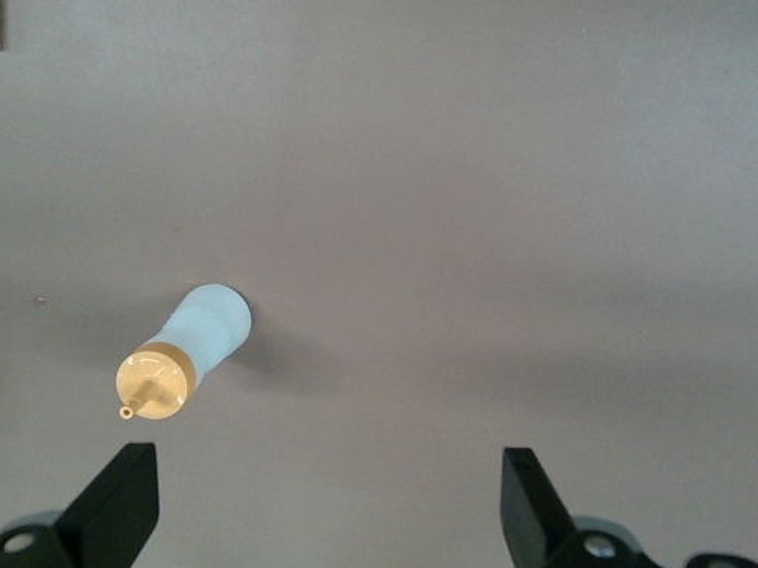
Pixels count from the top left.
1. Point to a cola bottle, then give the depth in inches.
no cola bottle visible
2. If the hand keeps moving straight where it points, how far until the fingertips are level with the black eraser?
not in this picture
